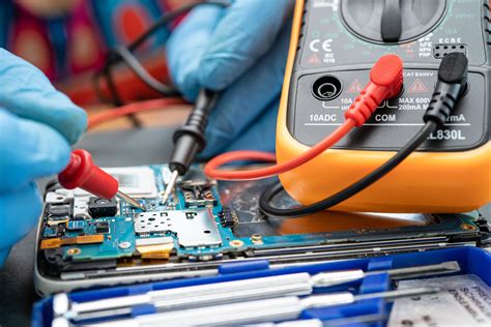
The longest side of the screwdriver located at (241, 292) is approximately 10.7 cm.
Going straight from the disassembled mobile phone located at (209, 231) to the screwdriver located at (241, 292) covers 3.1 cm.
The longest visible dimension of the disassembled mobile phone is 13.1 cm.
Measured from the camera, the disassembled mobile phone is 28.2 cm away.
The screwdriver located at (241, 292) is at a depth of 25.6 cm.
